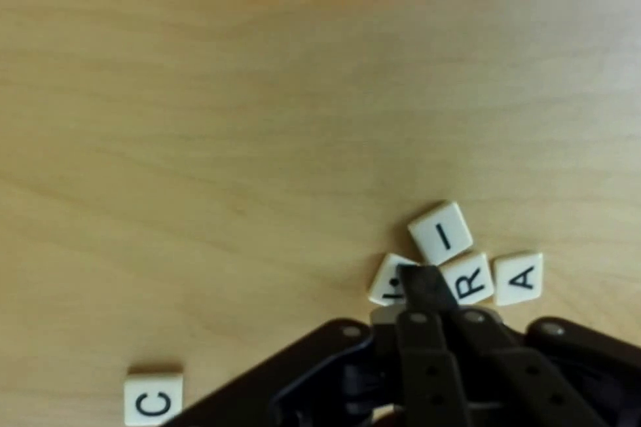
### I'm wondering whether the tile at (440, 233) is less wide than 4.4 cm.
yes

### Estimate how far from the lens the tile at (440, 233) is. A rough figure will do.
roughly 0.17 m

